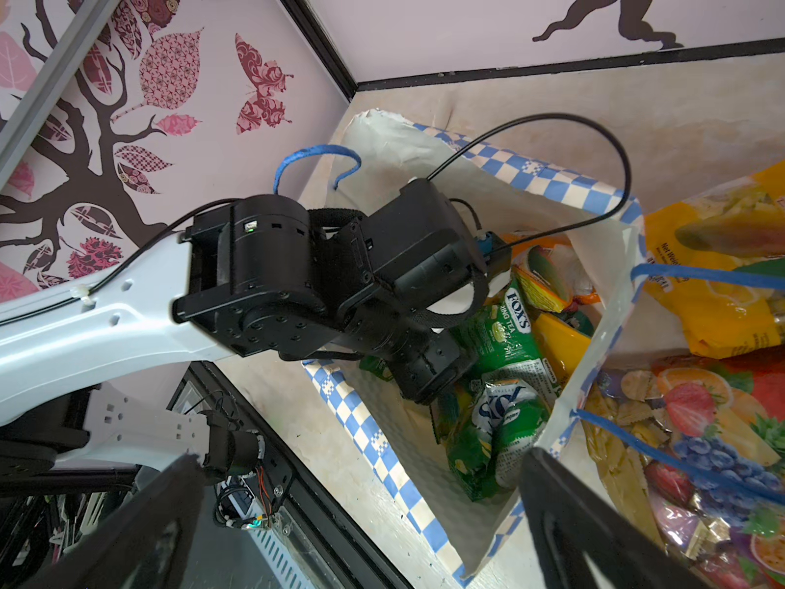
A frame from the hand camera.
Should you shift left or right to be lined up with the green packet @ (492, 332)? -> Right
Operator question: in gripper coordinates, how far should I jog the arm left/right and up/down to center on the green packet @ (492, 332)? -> Right: 0.137 m, down: 0.106 m
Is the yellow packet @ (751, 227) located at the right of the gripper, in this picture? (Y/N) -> Y
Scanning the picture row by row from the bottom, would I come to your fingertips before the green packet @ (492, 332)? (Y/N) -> Y
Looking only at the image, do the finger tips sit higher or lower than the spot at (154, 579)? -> Higher
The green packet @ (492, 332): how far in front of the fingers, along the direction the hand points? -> ~0.211 m
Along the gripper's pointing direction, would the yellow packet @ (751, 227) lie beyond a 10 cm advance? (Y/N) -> Y
